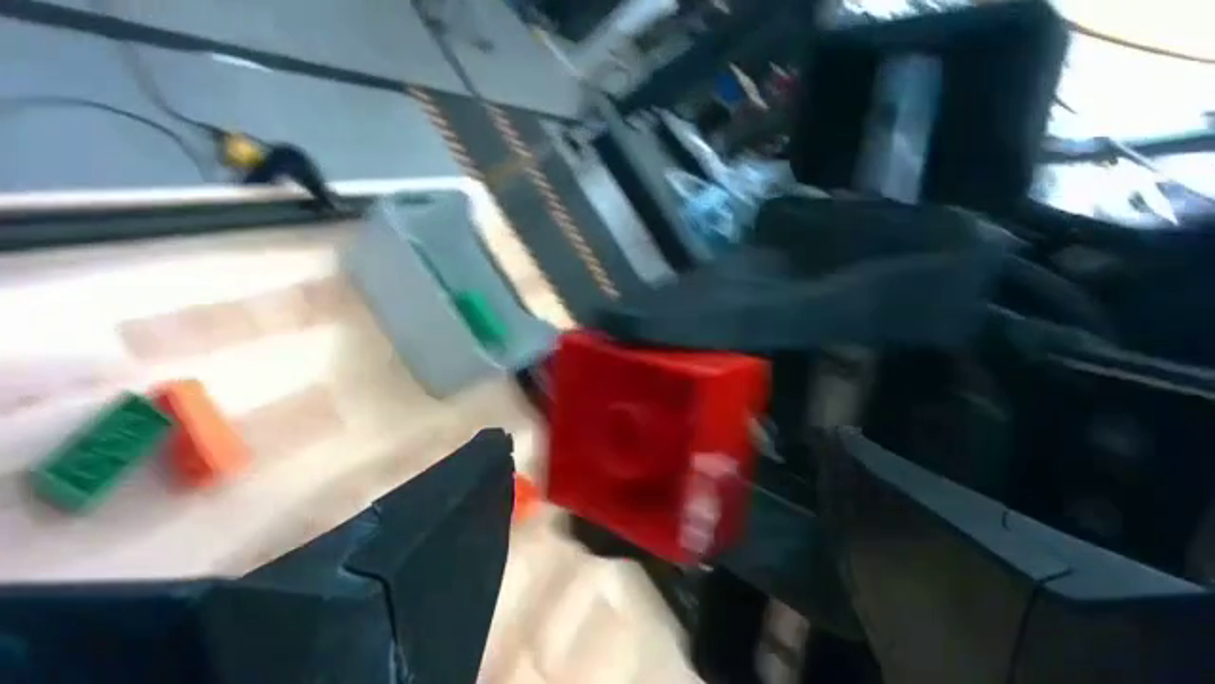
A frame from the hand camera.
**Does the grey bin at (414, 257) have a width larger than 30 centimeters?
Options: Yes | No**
No

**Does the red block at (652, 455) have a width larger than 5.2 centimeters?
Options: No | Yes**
No

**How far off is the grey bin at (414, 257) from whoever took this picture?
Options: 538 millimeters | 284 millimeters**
538 millimeters

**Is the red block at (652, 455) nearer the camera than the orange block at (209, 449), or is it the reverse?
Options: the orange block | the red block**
the red block

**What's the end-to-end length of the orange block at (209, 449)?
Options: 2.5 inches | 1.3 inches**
2.5 inches

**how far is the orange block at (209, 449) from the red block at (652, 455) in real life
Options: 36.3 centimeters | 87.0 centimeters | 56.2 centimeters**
36.3 centimeters

